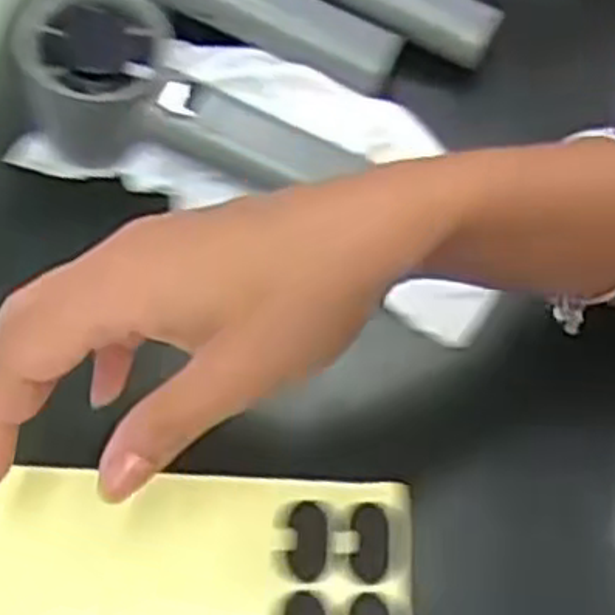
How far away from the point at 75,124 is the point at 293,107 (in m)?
0.095

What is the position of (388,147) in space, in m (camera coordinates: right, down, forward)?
(0.035, -0.070, 0.432)

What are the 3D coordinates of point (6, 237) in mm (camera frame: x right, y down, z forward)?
(-127, -29, 421)

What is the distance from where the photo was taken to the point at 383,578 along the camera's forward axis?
1.141ft

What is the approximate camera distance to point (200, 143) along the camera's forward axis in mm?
408

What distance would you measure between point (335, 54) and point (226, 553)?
0.749 feet

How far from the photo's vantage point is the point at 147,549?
345 millimetres

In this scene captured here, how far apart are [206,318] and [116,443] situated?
0.168 feet

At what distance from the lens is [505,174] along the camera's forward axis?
31.4cm

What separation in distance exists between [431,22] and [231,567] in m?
0.266

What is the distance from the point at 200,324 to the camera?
28.2cm

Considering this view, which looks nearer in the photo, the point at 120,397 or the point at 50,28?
the point at 120,397

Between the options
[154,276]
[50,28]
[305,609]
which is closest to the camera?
[154,276]

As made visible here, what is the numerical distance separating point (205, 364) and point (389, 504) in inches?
4.28

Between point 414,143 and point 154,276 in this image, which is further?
point 414,143

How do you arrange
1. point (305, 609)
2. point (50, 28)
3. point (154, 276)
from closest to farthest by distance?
1. point (154, 276)
2. point (305, 609)
3. point (50, 28)

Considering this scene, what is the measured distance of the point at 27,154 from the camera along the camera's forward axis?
43.2 centimetres

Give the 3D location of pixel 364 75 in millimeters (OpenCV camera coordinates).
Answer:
(26, -106, 452)

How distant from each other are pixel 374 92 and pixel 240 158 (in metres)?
0.082

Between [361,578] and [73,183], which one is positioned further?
[73,183]

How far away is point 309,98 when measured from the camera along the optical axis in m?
0.444

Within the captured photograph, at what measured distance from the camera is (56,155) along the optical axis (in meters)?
0.434

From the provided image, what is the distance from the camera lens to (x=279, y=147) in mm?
412
